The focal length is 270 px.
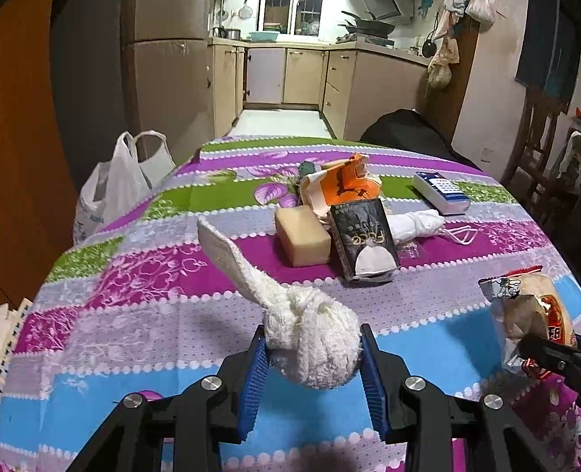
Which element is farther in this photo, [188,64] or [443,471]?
[188,64]

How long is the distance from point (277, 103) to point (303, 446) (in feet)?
10.41

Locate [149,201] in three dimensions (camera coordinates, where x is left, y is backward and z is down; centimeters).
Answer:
(22.6, -39.1, -6.0)

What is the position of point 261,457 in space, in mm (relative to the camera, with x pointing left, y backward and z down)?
(19, -111, 120)

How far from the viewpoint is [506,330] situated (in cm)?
12.9

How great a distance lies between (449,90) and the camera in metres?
1.17

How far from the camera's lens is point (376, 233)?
0.687 ft

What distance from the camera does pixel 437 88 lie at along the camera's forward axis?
47.52 inches

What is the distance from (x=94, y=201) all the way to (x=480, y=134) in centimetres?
181.3

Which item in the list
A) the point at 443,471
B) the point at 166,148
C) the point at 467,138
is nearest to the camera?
the point at 443,471

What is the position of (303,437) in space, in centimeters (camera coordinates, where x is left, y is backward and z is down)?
(-0.5, -12.1, 11.3)

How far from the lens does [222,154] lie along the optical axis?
1.322ft

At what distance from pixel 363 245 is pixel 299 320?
0.12 meters

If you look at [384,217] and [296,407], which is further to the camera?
[384,217]

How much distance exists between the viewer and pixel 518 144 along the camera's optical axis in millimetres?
1200

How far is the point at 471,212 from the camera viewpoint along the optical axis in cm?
31.7

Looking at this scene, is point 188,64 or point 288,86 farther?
point 288,86

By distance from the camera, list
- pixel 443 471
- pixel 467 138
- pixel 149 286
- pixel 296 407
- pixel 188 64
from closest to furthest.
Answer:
1. pixel 443 471
2. pixel 296 407
3. pixel 149 286
4. pixel 188 64
5. pixel 467 138

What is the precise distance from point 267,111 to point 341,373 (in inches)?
120.95

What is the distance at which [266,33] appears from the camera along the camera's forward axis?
244.8cm

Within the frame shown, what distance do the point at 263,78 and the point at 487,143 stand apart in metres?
2.34

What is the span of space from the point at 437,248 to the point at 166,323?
259 mm

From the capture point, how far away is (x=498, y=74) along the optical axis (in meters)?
0.98
